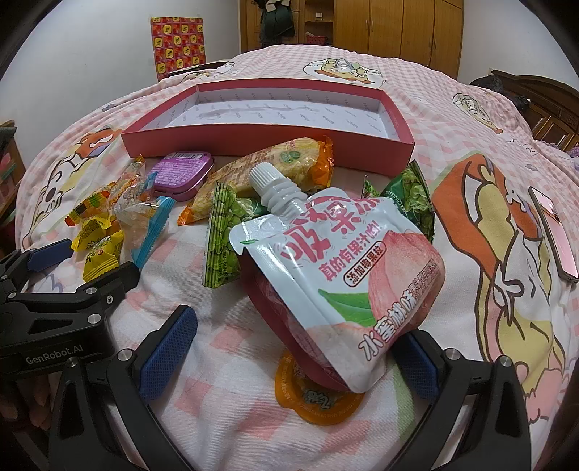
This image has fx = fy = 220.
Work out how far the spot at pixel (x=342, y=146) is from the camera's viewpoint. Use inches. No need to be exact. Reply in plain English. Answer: In this image, the depth of the spot at pixel (x=342, y=146) is roughly 6 inches.
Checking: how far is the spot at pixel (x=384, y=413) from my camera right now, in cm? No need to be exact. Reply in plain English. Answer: From where the picture was taken, the spot at pixel (x=384, y=413) is about 6 centimeters away.
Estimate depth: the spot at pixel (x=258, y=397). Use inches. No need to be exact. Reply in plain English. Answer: The camera sees the spot at pixel (x=258, y=397) at a depth of 3 inches.
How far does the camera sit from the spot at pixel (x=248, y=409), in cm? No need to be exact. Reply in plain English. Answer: Seen from the camera, the spot at pixel (x=248, y=409) lies at a depth of 7 centimeters.
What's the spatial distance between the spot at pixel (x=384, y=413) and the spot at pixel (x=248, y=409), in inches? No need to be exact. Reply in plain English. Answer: Measured in 3D, the distance from the spot at pixel (x=384, y=413) to the spot at pixel (x=248, y=409) is 2 inches.
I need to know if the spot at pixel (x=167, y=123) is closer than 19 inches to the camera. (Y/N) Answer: Y.
